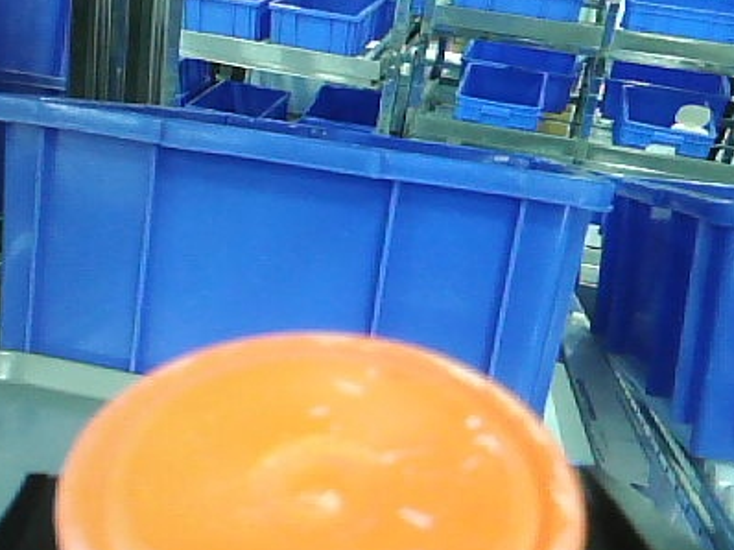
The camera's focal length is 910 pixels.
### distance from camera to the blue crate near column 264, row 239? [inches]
Around 20.4 in

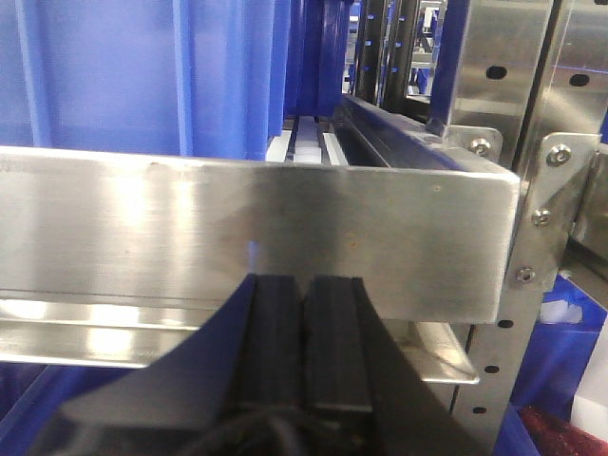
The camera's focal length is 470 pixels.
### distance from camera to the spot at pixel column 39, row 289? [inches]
Around 8.7 in

